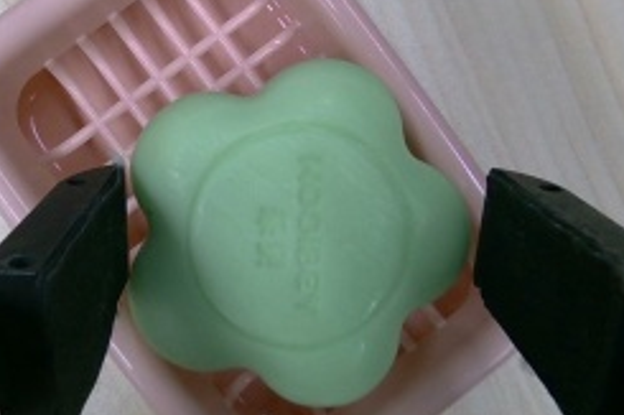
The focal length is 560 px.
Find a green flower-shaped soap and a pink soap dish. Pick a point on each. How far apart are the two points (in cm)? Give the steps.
Green flower-shaped soap: pixel (306, 243), depth ≈ 9.4 cm
Pink soap dish: pixel (202, 1), depth ≈ 12.2 cm
Gap across the image ≈ 5.3 cm
Depth gap = 12.2 - 9.4 = 2.8 cm
Total distance = √(gap across the image² + depth gap²) = √(5.3² + 2.8²) = 6.0 cm
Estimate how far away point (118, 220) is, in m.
0.089
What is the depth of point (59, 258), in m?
0.069
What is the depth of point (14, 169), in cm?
11.1
